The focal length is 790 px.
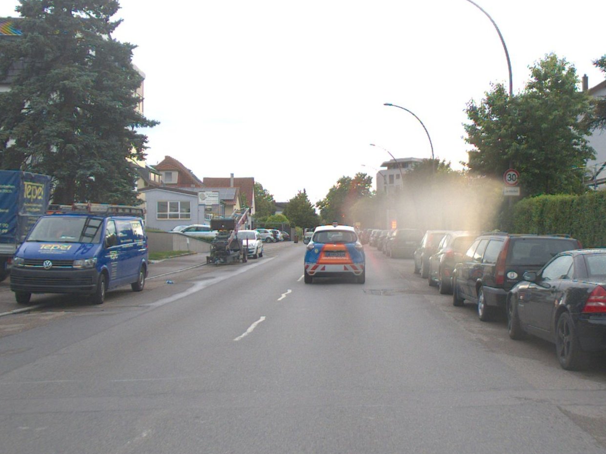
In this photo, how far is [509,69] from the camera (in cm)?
2818

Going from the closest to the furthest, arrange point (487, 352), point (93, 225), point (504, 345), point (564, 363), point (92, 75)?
point (564, 363)
point (487, 352)
point (504, 345)
point (93, 225)
point (92, 75)

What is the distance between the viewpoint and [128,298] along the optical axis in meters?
18.6

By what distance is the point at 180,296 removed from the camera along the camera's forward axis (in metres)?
18.7

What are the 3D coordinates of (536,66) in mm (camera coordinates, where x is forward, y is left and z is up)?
(27862, -8344, 5489)

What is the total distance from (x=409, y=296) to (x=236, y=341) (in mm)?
6999

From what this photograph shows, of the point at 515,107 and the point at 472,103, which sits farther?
the point at 472,103

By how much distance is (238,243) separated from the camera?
3916cm

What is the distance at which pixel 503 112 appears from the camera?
27.9 m

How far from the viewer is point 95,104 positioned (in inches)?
1217

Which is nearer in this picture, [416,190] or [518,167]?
[518,167]

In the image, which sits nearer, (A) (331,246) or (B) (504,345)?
(B) (504,345)

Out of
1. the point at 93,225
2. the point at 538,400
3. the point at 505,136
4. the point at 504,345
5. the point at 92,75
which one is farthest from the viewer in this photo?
the point at 92,75

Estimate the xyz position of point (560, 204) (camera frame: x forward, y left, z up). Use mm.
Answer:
(21055, -6969, 569)

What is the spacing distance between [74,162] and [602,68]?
59.3 feet

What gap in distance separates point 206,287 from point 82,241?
4184mm

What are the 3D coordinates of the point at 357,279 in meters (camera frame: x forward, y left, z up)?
(21.31, -1.47, -1.36)

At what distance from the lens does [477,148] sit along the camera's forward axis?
29.9 metres

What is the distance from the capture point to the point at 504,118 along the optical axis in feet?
91.2

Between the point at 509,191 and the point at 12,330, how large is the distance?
19588mm

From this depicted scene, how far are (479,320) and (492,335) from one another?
5.25 ft

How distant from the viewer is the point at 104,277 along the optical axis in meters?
17.9

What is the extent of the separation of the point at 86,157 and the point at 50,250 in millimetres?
12211
